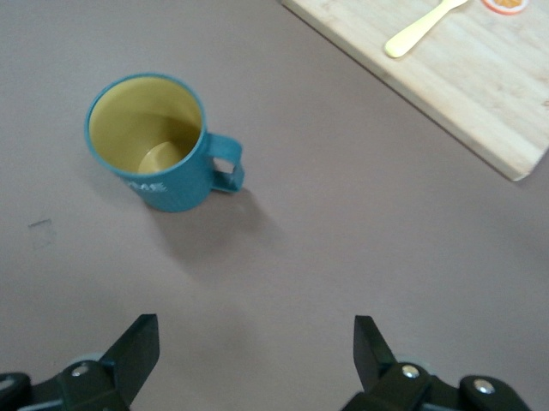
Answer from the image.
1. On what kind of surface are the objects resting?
The mug and the wooden board rest on a smooth, plain grey surface.
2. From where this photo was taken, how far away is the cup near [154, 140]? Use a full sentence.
From the lens, the cup near [154, 140] is about 316 mm away.
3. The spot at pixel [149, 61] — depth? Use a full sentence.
The spot at pixel [149, 61] is at a depth of 358 mm.
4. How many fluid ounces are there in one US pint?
One US pint contains 16 US fluid ounces.
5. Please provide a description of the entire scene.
A blue mug with a yellow interior stands on a plain grey surface, with its handle pointing to the right. In the upper right corner, a light wooden board holds a pale yellow utensil and a small round item with a reddish rim that is partly out of view. Two black gripper fingers extend into the picture from the bottom edge.
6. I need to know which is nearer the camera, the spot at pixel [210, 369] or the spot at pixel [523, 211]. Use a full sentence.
Of the spot at pixel [210, 369] and the spot at pixel [523, 211], nearest the camera position is the spot at pixel [210, 369].
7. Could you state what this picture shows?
The picture shows a blue and yellow mug near a light wooden board on a grey surface, viewed from above with black gripper fingers at the bottom.
